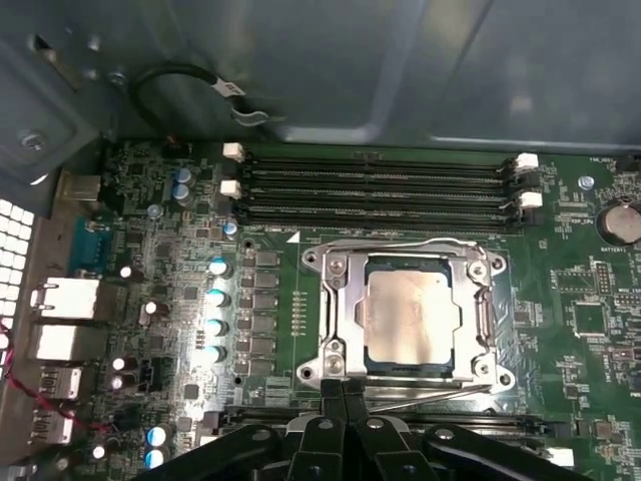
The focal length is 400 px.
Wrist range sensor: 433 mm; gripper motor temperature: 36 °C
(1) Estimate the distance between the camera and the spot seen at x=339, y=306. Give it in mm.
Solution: ~190 mm
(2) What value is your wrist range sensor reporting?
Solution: My wrist range sensor is reporting 433 mm.
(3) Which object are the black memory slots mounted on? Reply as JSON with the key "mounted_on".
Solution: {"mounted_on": "green circuit board"}
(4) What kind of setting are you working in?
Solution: I'm working inside an open metal computer case.
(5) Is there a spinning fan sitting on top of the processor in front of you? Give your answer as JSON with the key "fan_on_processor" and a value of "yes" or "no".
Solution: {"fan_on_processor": "no"}
